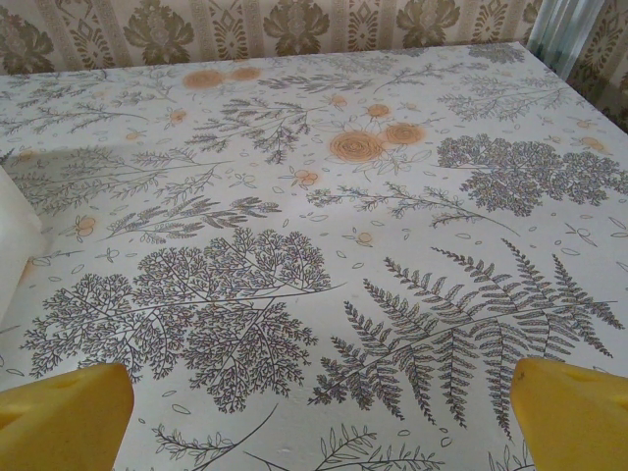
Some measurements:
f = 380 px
### Which has the larger depth value, point [607, 202] or point [250, 314]?
point [607, 202]

### Okay, how far behind point [506, 117] does point [316, 31] sit? Measure in mm.
90

### What distance separates point [75, 402] from point [316, 31]? Measure in mm.
419

### Is point [75, 402] nearer than 110 millimeters to the camera or not?
Yes

### Give the depth of point [426, 411] relative to the camera. Measure in mm.
162

### If you measured straight from point [426, 411] to point [250, 314] with a ruler, what would you get? Measure in mm.
94

### distance from camera to point [145, 121]? Measure in mm.
322

